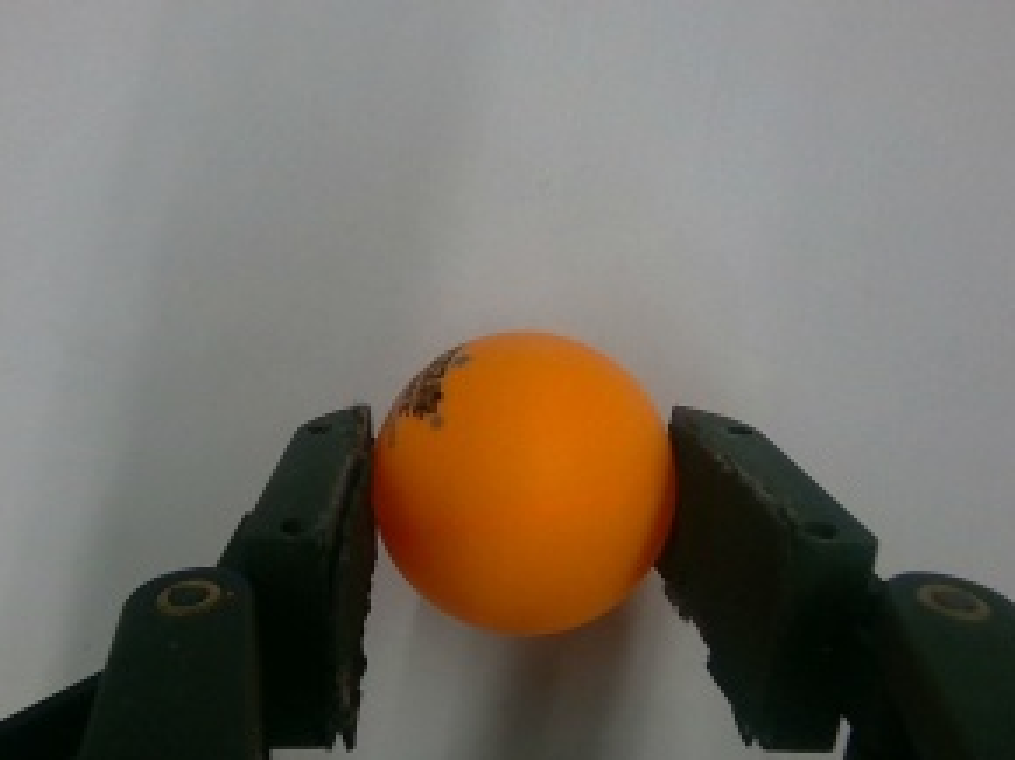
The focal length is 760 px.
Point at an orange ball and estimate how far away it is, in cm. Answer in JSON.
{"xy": [523, 481], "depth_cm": 7.6}
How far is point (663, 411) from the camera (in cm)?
12.9
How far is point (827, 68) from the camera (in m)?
0.131
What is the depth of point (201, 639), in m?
0.061
